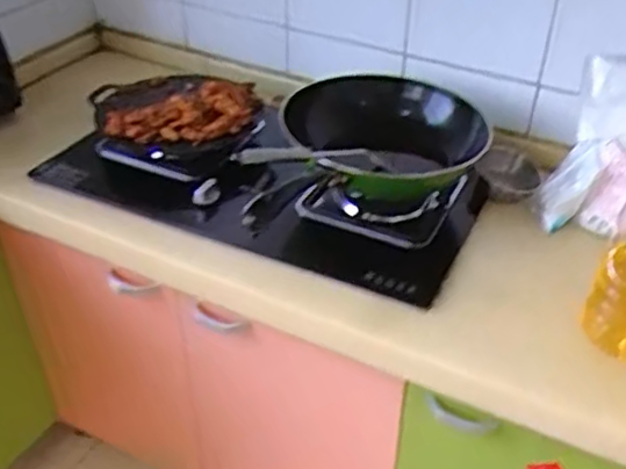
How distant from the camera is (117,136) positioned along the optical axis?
1205 mm

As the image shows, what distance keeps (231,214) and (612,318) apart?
61.4 centimetres

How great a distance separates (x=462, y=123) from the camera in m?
1.138

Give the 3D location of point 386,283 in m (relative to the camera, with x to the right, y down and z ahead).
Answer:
(0.105, 0.071, 1.006)

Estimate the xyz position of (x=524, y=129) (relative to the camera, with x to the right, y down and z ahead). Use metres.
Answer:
(0.395, -0.196, 1.294)

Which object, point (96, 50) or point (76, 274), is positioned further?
point (96, 50)

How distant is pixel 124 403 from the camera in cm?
143.8

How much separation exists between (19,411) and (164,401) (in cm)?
27.7

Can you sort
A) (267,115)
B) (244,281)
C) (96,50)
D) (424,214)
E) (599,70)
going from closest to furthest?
(599,70)
(244,281)
(424,214)
(267,115)
(96,50)

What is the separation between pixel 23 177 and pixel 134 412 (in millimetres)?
522

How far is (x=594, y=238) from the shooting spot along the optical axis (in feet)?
3.713

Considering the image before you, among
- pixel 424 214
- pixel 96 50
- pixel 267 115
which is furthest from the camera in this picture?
pixel 96 50

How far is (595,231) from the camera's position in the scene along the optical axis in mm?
1120

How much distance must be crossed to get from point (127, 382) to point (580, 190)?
91.4 cm

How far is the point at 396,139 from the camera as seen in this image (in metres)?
1.177

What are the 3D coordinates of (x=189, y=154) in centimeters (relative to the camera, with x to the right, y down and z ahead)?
(-21.7, -14.0, 125.0)

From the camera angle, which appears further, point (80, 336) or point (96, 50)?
point (96, 50)

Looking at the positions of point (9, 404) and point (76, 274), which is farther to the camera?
point (9, 404)

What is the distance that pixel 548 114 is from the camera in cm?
125.2

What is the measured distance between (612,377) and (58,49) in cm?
135.7

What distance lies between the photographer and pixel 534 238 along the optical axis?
110.7 cm

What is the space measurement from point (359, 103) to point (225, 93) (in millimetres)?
246

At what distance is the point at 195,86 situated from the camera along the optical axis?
4.157 ft
